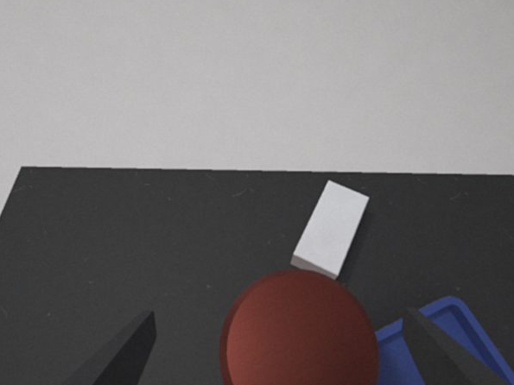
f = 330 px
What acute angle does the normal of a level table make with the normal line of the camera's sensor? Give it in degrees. 29 degrees
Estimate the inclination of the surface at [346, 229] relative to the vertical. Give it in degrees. 90 degrees
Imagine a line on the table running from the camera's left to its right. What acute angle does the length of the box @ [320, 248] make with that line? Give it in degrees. 63 degrees
